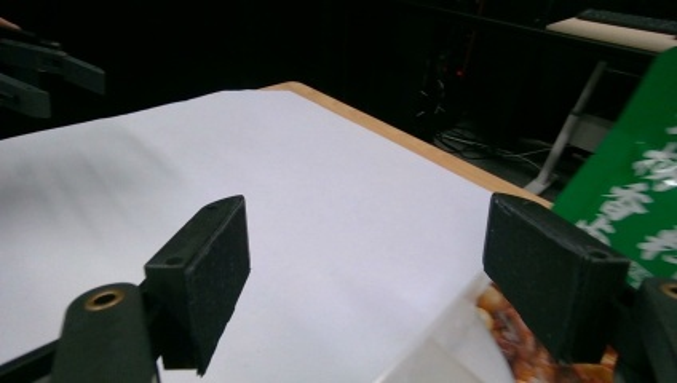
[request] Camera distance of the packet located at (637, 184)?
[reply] 202 mm.
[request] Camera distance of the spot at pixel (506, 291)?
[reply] 90 mm.
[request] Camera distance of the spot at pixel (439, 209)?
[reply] 423 mm.
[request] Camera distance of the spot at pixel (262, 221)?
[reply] 383 mm.
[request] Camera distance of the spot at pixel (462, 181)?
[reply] 477 mm.
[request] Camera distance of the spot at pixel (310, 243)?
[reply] 362 mm.
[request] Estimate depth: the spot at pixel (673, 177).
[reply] 190 mm.
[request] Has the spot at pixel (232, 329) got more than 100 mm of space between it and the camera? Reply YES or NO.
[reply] YES.
